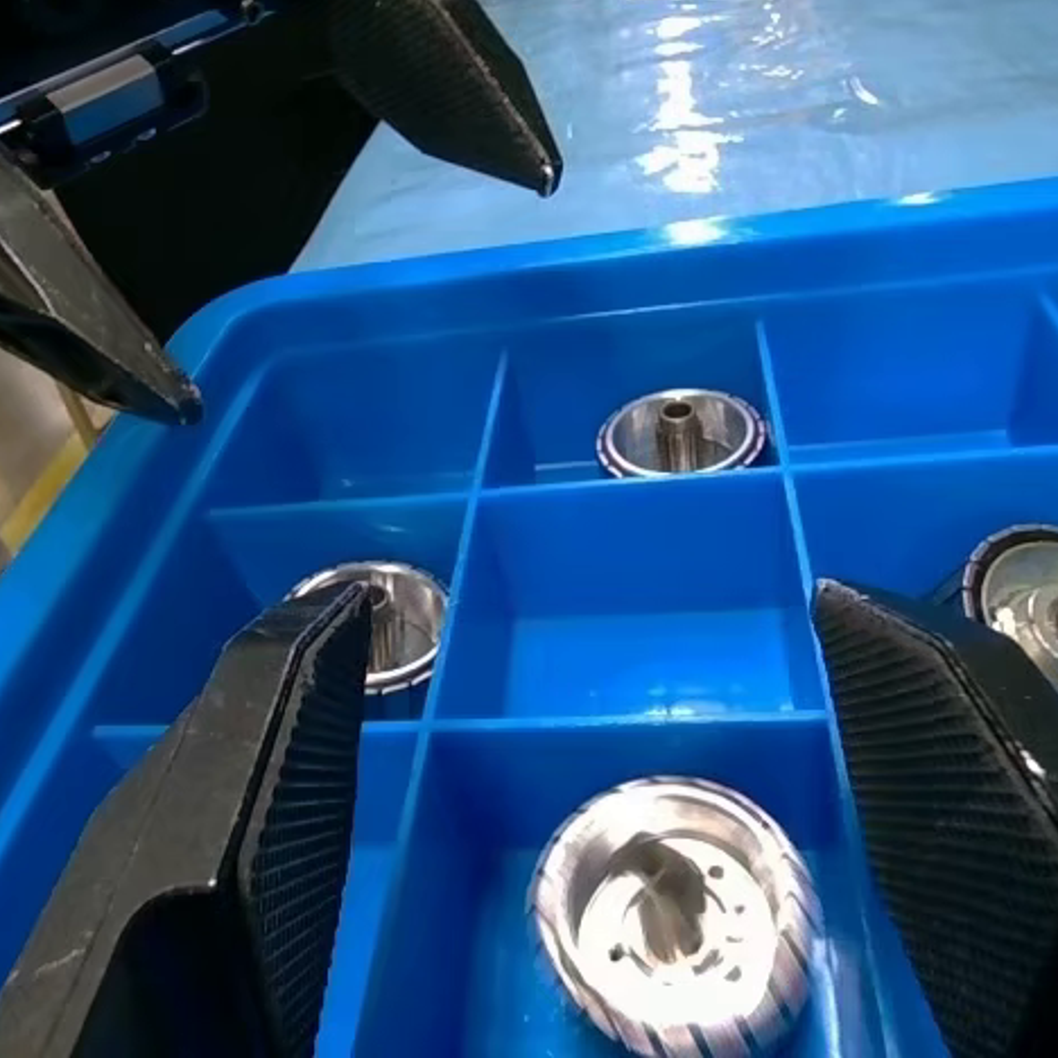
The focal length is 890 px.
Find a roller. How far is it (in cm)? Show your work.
Pixel: (670, 903)
Edge pixels: (534, 917), (819, 917)
Size in the image = 819 - 534 = 285 px
Real size ≈ 3.9 cm
Distance from the camera = focal length × real size / size in the image = 890 × 3.9 / 285 = 12.2 cm
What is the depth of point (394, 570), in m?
0.168
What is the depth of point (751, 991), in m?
0.112
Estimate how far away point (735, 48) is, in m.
0.466
